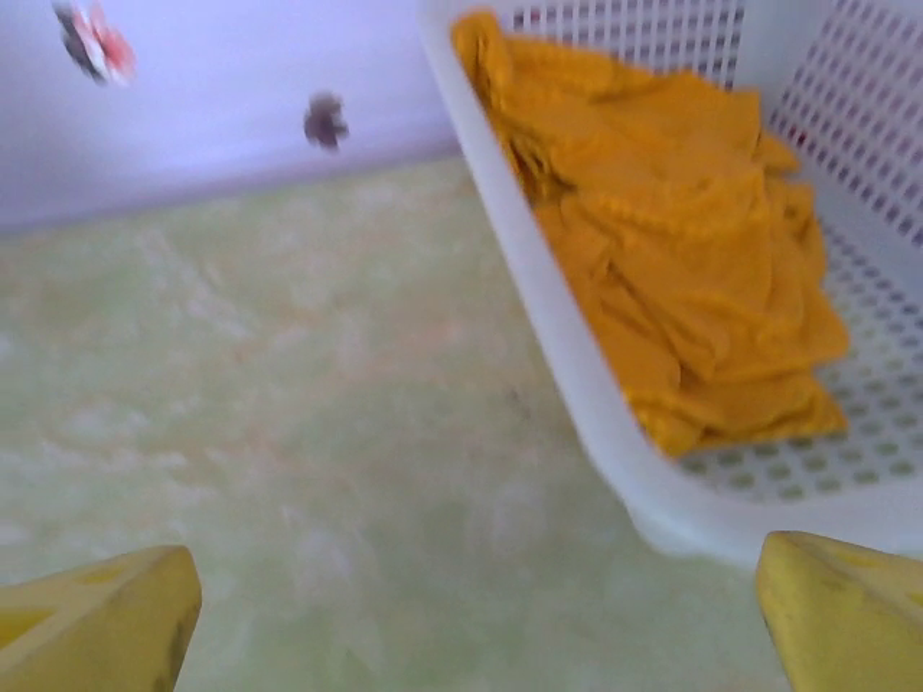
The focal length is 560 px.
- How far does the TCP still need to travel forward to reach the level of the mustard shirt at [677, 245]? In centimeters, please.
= 20.2
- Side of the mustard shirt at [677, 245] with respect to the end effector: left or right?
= right
